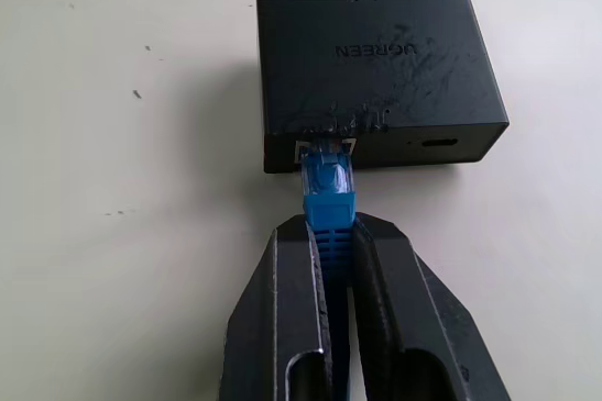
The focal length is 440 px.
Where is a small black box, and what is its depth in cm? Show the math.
Pixel: (380, 65)
Edge pixels: (261, 81), (491, 71)
Size in the image = sqrt((491 - 261)**2 + (81 - 71)**2) = 230 px
True size ~ 5.3 cm
Distance = focal length * true size / size in the image = 440 * 5.3 / 230 = 10.1 cm
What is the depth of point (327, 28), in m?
0.103
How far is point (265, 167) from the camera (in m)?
0.106
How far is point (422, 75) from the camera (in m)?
0.099
